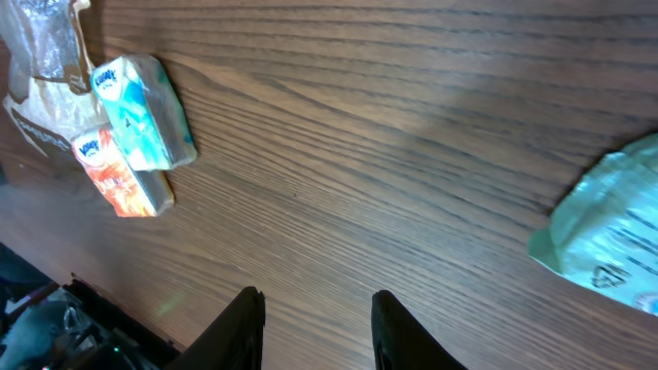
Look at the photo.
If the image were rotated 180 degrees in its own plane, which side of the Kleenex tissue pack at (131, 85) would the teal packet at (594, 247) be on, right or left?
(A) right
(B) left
B
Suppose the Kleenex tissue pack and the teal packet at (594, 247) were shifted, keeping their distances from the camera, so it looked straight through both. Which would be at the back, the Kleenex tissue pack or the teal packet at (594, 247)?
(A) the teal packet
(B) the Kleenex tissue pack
B
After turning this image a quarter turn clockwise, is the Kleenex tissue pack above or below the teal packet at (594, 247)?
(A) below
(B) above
B
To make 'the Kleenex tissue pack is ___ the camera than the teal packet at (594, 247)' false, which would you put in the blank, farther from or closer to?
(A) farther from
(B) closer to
B
